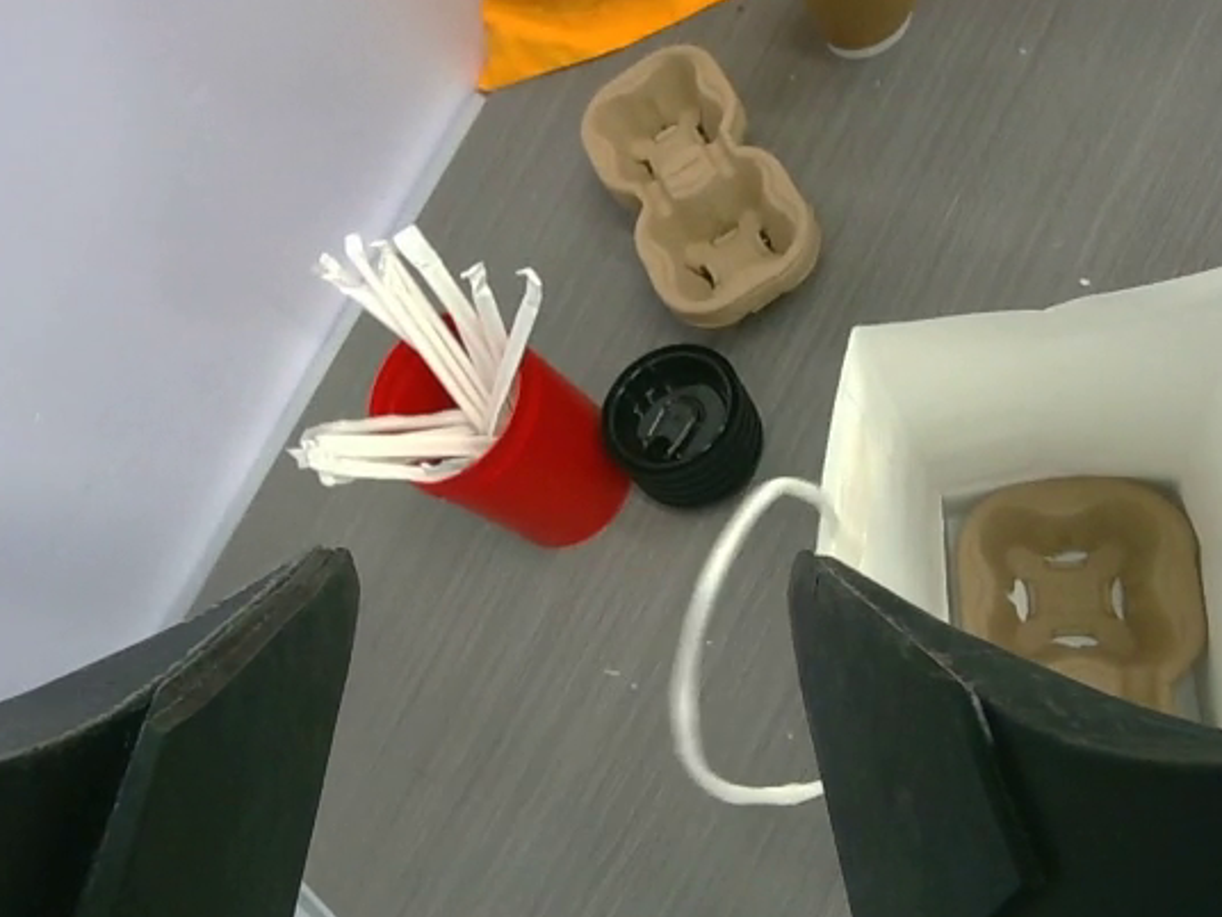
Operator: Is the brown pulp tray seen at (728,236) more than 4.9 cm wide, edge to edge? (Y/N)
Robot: Y
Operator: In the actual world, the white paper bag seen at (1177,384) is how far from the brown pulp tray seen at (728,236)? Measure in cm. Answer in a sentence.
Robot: It's about 33.8 cm.
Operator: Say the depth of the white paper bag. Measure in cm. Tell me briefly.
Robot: 31.2 cm or so.
